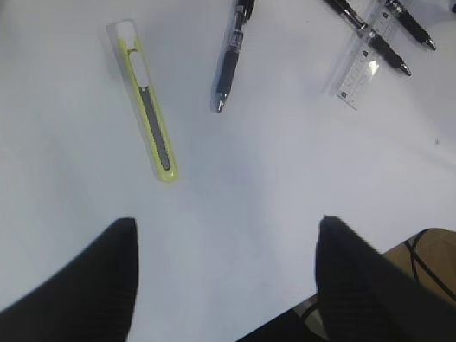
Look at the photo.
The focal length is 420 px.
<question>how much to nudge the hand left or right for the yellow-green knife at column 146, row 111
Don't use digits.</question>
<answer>Six centimetres to the left</answer>
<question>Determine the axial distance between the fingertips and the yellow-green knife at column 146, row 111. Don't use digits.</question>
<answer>Twenty-one centimetres</answer>
